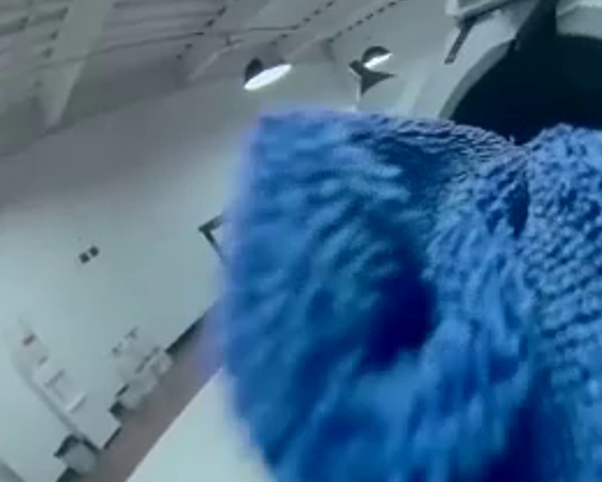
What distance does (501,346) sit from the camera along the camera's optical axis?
0.040 m

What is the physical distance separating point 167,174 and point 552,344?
4.198 m

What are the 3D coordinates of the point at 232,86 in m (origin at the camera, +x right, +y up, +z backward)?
(-0.934, 1.916, -4.576)

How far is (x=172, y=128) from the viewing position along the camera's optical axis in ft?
13.077

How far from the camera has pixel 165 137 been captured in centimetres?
393.6

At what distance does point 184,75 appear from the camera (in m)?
4.021

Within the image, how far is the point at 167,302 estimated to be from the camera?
3.724 metres

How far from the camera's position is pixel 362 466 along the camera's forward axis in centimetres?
3.5

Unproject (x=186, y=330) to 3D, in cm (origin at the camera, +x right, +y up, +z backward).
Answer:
(-121.9, -88.8, -378.8)

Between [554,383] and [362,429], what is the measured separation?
0.028 meters

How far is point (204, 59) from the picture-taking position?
3.697 metres

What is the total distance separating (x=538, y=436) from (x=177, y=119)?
4.442 meters

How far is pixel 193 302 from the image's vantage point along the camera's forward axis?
3879mm

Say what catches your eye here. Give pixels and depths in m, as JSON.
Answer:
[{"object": "cloth", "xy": [561, 378], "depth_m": 0.036}]
